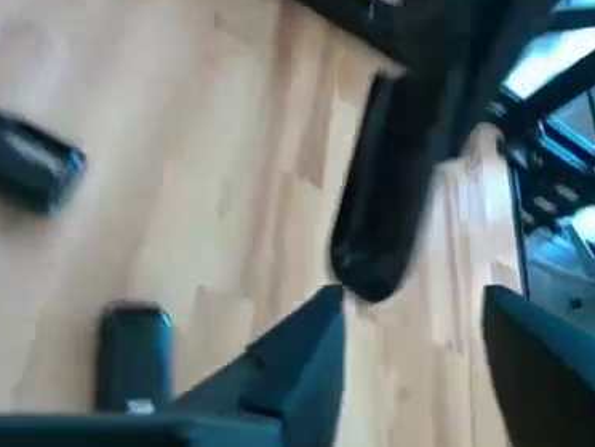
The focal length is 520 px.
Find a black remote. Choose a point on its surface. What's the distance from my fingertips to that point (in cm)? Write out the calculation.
Where the fingertips would meet: pixel (420, 312), depth ≈ 11.0 cm
Black remote: pixel (135, 335), depth ≈ 31.0 cm
Forward = object depth - fingertip depth = 31.0 - 11.0 = 20.0 cm
Right of the fingertips ≈ -15.2 cm
Down from the fingertips ≈ 4.9 cm
Total distance = √(forward² + right² + down²) = √(20.0² + (-15.2)² + 4.9²) = 25.6 cm
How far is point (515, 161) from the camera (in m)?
0.773
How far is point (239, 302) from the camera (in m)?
0.386
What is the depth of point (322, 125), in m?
0.530
